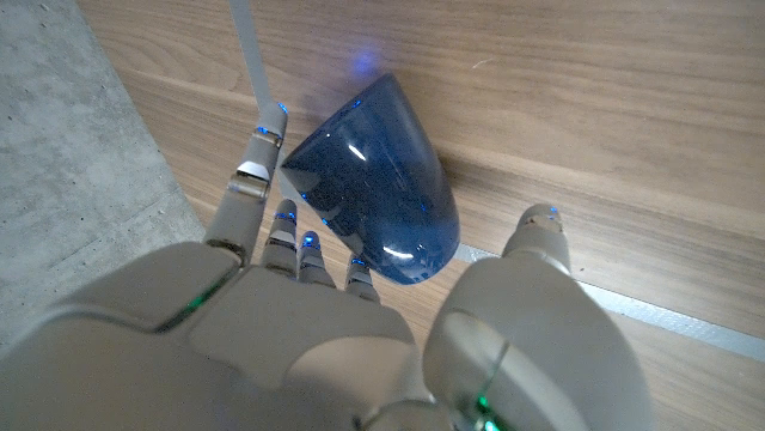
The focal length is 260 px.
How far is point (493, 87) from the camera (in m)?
0.151
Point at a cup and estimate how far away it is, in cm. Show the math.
Pixel: (381, 180)
Edges: (337, 236), (433, 151)
Apparent size = √((433 − 337)² + (236 − 151)²) = 128 px
Actual size ≈ 7.3 cm
Distance from the camera = focal length × actual size / apparent size = 260 × 7.3 / 128 = 14.8 cm
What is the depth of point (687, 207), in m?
0.145
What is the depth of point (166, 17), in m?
0.224
